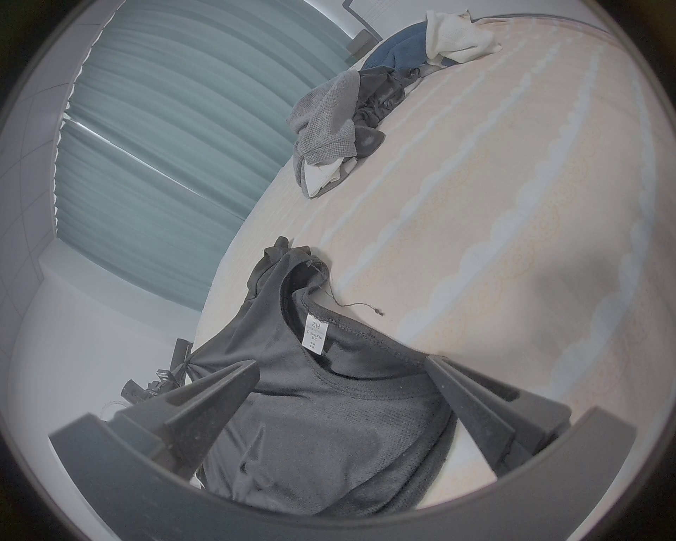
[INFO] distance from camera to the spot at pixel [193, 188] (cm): 120.2
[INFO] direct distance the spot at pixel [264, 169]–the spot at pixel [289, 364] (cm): 153.2
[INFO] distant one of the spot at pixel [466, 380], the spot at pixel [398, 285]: spot at pixel [398, 285]
